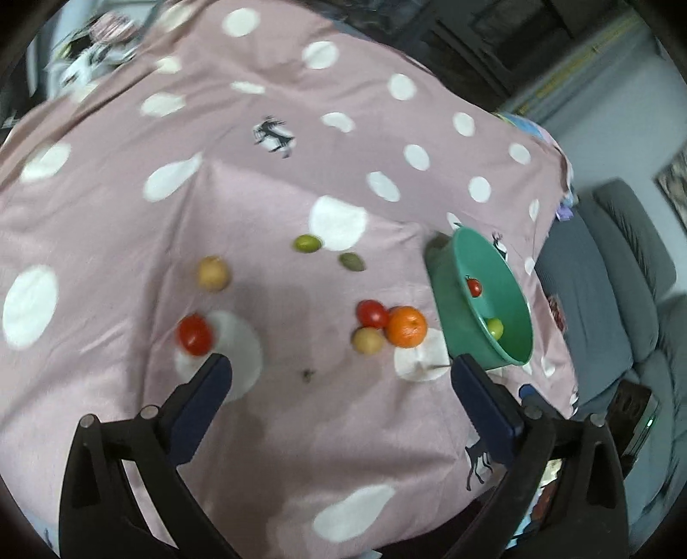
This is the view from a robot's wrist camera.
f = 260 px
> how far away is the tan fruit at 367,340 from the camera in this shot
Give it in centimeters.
23.4 centimeters.
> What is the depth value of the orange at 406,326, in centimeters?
25.2 centimeters.
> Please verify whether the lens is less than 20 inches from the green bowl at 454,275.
Yes.
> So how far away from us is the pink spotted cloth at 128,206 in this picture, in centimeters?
17.7 centimeters.
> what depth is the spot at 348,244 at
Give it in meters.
0.306 meters.
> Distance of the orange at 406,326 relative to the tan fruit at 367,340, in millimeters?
45 millimeters.
